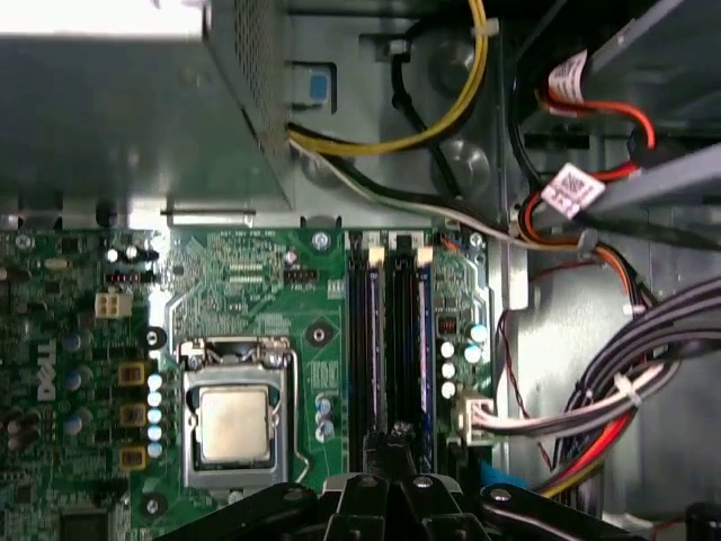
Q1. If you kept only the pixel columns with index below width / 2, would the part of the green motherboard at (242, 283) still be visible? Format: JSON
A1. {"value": "yes"}

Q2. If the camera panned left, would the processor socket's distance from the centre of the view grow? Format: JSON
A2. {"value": "no"}

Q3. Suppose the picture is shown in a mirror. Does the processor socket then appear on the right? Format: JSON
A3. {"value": "yes"}

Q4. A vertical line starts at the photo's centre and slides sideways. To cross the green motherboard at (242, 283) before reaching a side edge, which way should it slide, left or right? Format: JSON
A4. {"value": "left"}

